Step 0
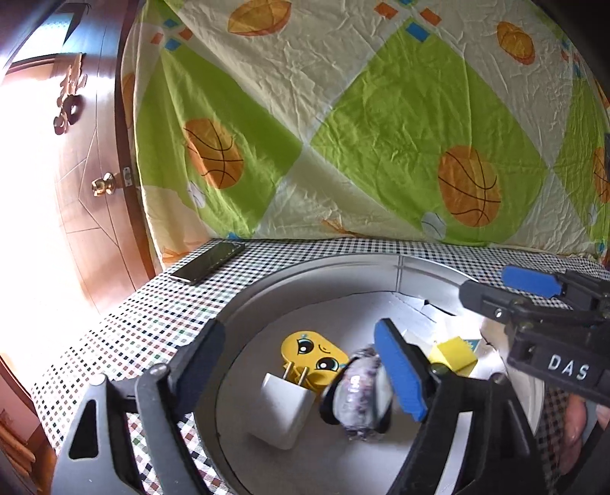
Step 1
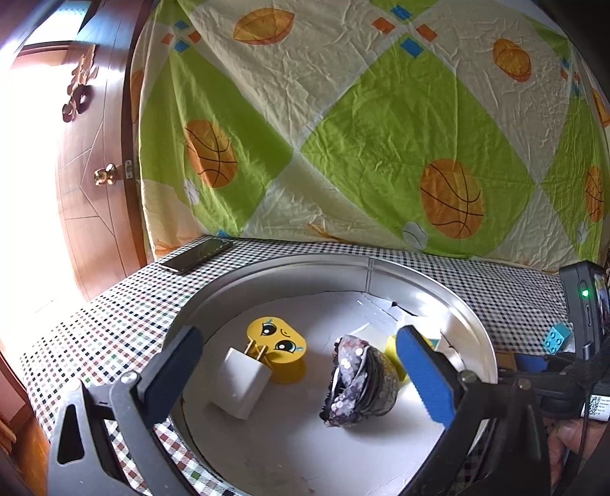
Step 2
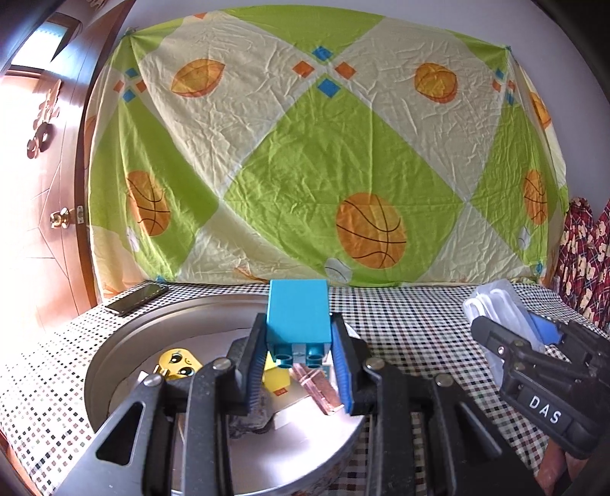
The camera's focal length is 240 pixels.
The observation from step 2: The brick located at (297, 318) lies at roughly 11.3 cm from the camera.
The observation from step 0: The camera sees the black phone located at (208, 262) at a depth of 41.6 cm.
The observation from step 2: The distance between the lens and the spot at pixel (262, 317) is 11.3 cm.
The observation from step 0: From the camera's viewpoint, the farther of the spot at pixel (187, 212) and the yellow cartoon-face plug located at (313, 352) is the spot at pixel (187, 212).
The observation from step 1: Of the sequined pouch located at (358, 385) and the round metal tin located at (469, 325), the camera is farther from the round metal tin.
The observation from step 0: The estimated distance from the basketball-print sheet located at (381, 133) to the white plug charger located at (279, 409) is 40.8 cm.
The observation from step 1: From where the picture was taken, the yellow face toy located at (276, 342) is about 18.8 cm away.
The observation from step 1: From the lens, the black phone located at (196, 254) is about 43.8 cm away.
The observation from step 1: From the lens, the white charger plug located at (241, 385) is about 14.6 cm away.
